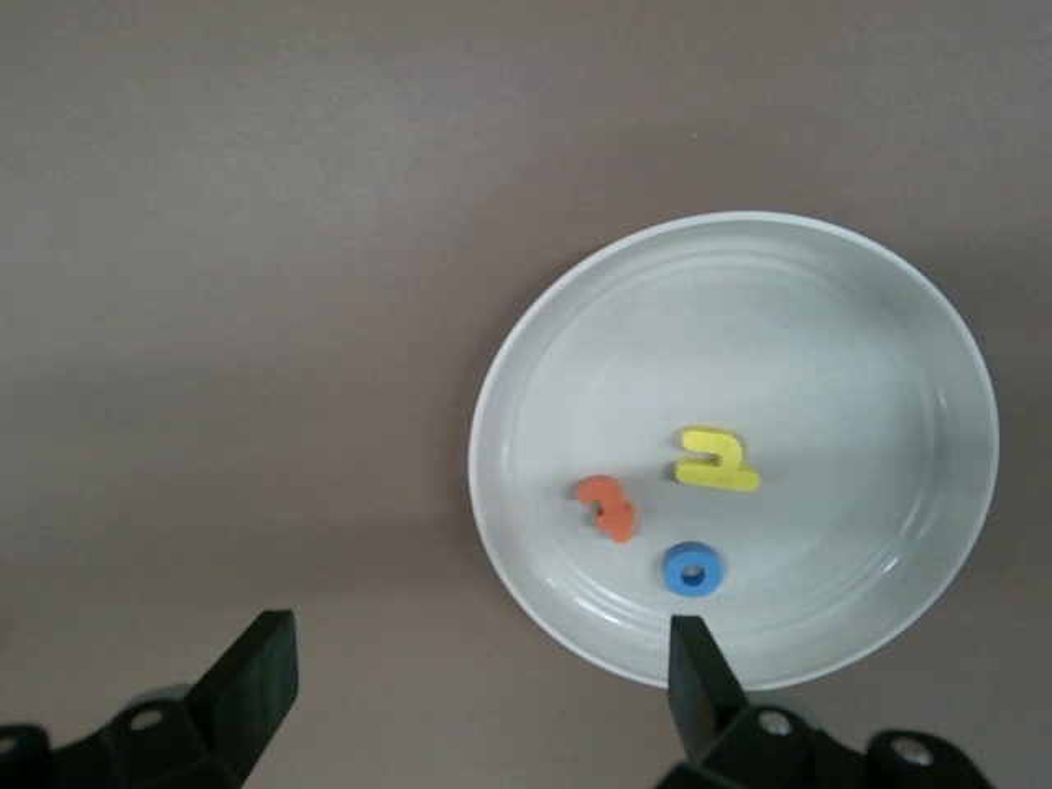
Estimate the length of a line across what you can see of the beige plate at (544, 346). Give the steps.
Physical span ≈ 19.7 cm
Edges: (469, 451), (998, 451)
Span in pixels = 998 − 469 = 529 px
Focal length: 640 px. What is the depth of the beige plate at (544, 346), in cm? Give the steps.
Distance from the camera = focal length × physical span / span in pixels = 640 × 19.7 / 529 = 23.8 cm
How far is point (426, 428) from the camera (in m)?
0.279
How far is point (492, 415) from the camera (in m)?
0.252
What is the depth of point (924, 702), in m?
0.293
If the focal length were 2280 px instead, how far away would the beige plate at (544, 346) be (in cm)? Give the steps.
Distance from the camera = focal length × physical span / span in pixels = 2280 × 19.7 / 529 = 84.9 cm
